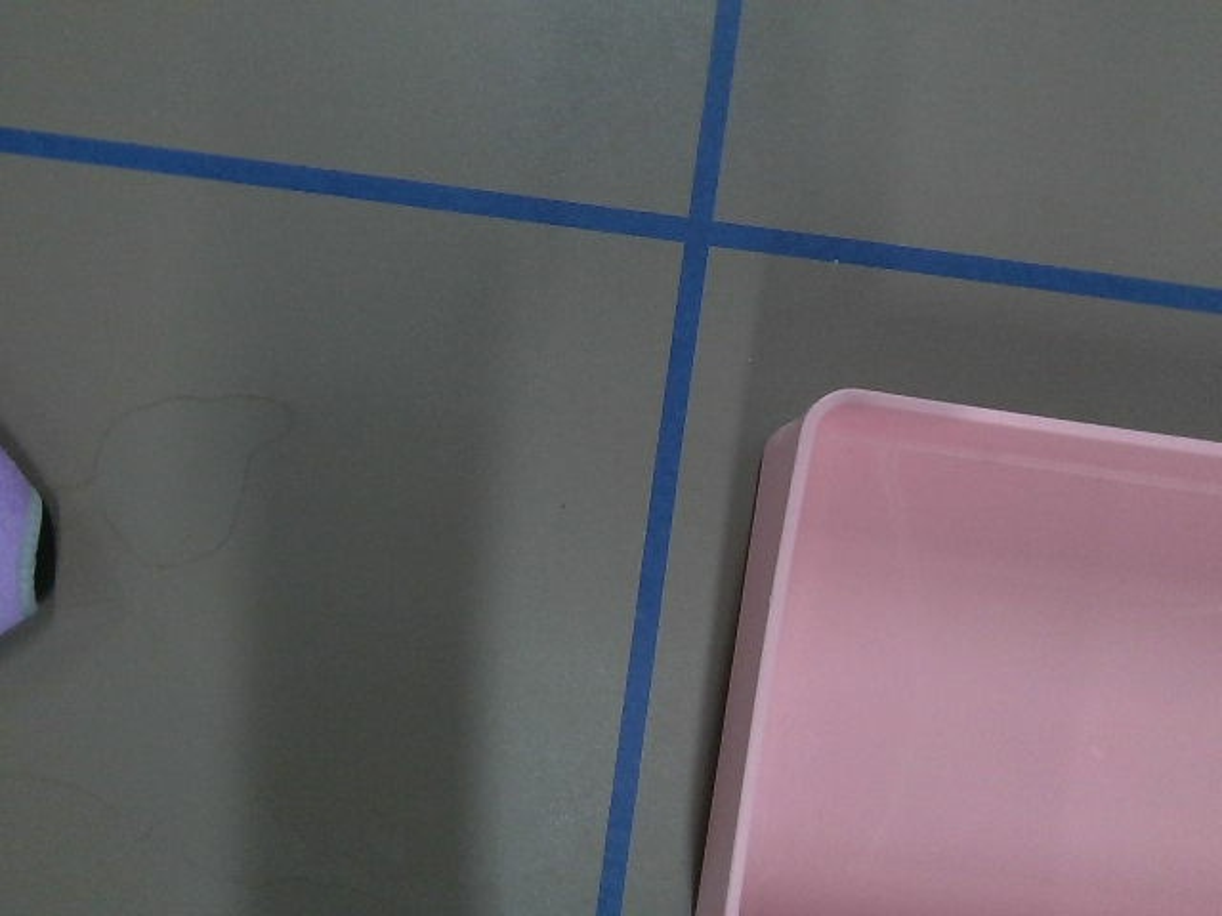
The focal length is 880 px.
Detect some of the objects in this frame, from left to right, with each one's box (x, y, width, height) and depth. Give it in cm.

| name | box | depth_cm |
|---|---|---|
| purple object | [0, 450, 44, 184] | 34.0 |
| pink plastic bin | [697, 391, 525, 525] | 35.9 |

